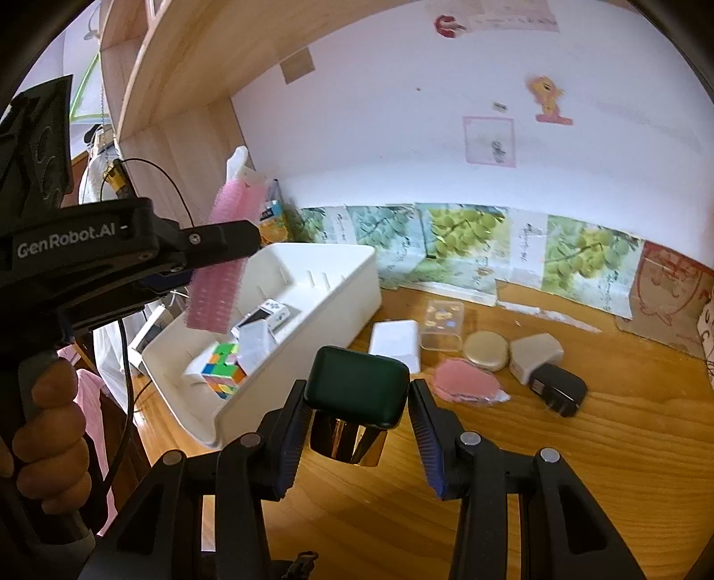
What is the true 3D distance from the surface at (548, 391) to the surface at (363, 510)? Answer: 20.1 cm.
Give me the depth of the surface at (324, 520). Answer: 19.1 cm.
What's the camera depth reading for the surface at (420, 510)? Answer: 18.4 cm.
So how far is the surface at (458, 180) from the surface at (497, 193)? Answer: 6.1 cm.
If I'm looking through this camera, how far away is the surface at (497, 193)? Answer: 33.2 cm.
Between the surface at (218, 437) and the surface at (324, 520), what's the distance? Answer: 11.9 cm.
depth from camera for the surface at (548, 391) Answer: 21.2 cm.
